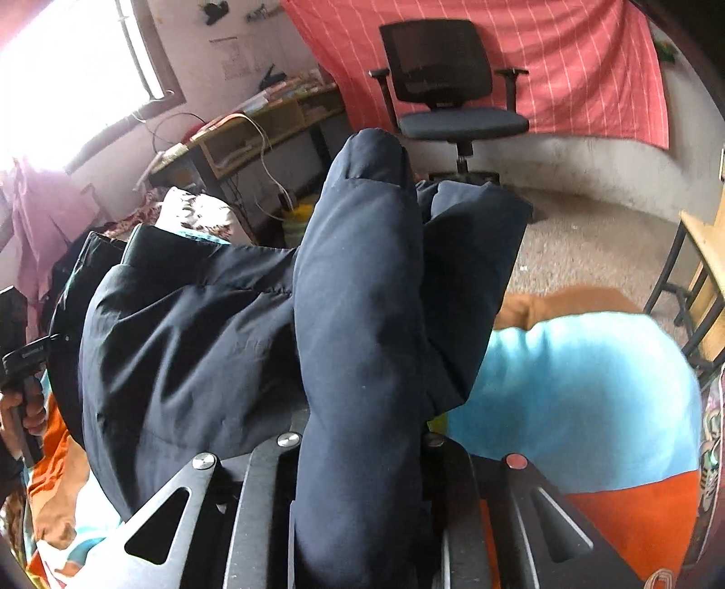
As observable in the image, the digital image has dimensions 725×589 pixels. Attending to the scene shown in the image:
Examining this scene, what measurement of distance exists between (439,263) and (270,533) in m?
0.108

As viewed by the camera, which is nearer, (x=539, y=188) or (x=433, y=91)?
(x=433, y=91)

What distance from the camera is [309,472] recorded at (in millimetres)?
61

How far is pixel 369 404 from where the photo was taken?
64mm

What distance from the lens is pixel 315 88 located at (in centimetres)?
102.5

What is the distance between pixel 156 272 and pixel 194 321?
0.068m

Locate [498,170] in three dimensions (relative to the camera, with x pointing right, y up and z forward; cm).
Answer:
(78.7, 80.4, 126.9)

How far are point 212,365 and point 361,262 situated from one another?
0.281 feet

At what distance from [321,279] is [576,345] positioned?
0.243 m

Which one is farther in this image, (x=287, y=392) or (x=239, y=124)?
(x=239, y=124)

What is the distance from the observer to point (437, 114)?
86.6 cm

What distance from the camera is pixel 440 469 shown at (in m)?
0.066

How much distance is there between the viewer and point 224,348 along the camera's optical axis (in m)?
0.119

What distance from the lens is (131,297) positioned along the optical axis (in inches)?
5.44

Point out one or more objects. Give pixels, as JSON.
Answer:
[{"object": "window", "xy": [68, 59]}]

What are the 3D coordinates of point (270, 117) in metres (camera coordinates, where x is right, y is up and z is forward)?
(-0.331, 0.741, 0.823)

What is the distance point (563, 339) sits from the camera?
0.207 m

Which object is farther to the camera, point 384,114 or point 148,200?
point 384,114
